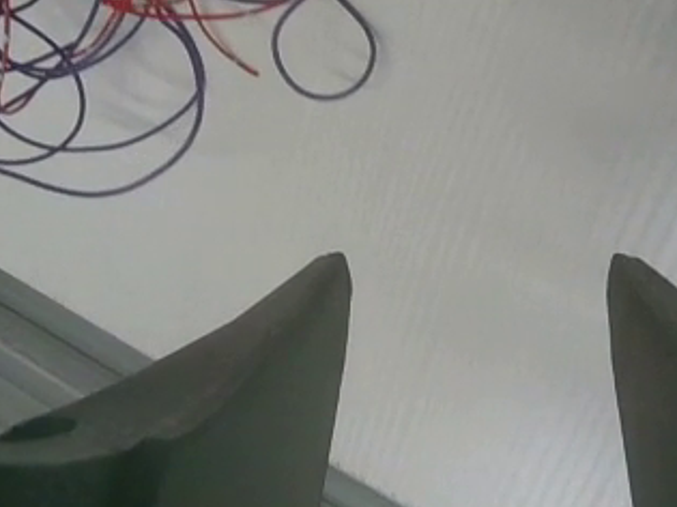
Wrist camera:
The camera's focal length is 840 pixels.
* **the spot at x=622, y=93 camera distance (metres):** 0.231
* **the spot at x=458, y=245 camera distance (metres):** 0.276
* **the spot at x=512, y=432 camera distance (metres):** 0.287
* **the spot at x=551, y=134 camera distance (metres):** 0.246
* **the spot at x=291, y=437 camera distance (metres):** 0.112
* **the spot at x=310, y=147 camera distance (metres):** 0.295
